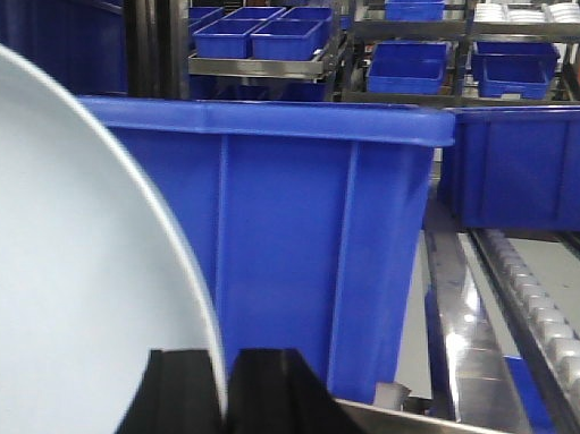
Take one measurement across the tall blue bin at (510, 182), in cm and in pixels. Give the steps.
True size ≈ 17.2 cm
Edges: (510, 108), (510, 227)
Apparent size = 227 - 108 = 119 px
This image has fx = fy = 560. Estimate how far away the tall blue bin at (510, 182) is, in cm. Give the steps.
Distance from the camera = focal length * true size / apparent size = 560 * 17.2 / 119 = 80.9 cm
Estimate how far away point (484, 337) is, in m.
0.436
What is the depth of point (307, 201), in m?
0.301
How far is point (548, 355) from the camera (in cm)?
46.5
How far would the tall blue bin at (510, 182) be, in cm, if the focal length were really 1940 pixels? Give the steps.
Distance from the camera = focal length * true size / apparent size = 1940 * 17.2 / 119 = 280.4 cm
